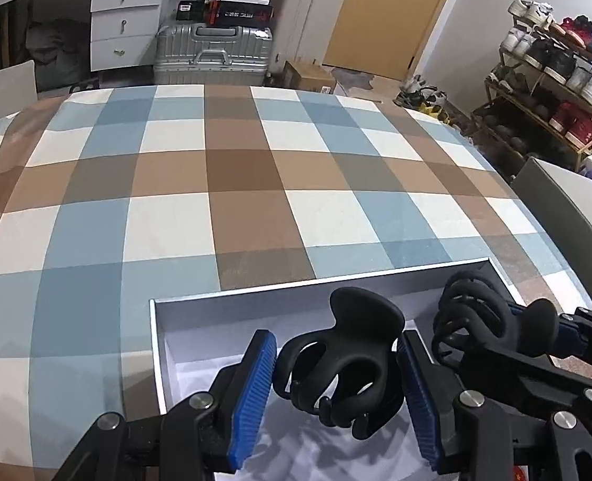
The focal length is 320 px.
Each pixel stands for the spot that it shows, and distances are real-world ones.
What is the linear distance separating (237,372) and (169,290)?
0.112 meters

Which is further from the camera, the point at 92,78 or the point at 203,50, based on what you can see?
the point at 92,78

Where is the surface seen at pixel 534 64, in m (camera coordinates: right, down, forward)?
(0.996, -0.795, 0.966)

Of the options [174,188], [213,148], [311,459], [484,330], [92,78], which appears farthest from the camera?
[92,78]

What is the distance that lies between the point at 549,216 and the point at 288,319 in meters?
0.434

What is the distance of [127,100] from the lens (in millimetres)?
331

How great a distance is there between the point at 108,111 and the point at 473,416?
409 millimetres

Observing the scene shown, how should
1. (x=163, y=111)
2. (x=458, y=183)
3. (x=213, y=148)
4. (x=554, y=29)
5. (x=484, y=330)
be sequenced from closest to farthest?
(x=484, y=330) < (x=213, y=148) < (x=163, y=111) < (x=458, y=183) < (x=554, y=29)

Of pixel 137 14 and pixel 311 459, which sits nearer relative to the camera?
pixel 311 459

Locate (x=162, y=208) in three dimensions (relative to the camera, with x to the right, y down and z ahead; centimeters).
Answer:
(-10.0, -2.4, 22.7)

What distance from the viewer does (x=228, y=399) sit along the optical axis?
0.253ft

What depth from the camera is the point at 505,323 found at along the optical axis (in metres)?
0.103

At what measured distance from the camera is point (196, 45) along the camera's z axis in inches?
41.56

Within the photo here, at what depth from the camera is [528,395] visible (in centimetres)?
7.1

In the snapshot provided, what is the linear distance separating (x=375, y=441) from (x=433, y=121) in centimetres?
49.9

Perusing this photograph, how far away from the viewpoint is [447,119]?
1457 mm

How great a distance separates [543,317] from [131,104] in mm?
421

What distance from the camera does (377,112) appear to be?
17.44 inches

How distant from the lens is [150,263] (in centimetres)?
19.3

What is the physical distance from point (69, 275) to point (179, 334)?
0.108 metres

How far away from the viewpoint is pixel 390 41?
6.163 feet

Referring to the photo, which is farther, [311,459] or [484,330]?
[311,459]

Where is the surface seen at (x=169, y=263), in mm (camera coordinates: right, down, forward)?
(-81, 14, 196)
